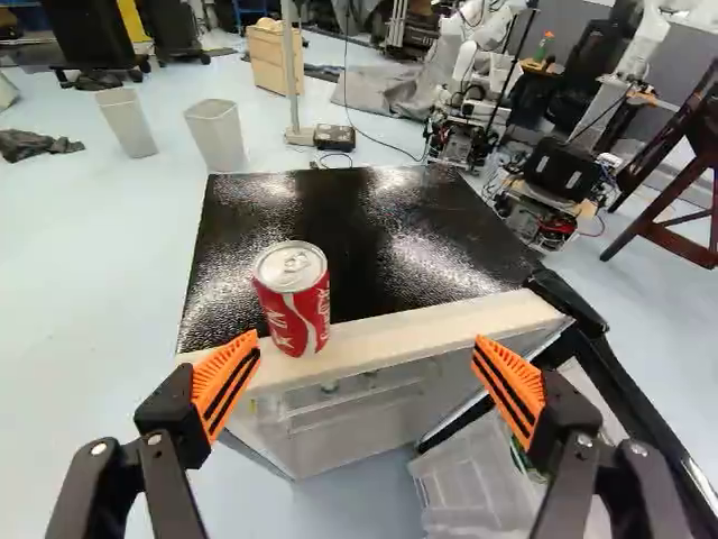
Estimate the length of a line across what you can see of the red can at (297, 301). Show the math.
Physical span ≈ 9.6 cm
Edges: (282, 242), (309, 344)
Apparent span = √((309 − 282)² + (344 − 242)²) = 106 px
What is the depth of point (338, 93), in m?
3.219
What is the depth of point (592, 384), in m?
0.306
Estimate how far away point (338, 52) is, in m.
4.779
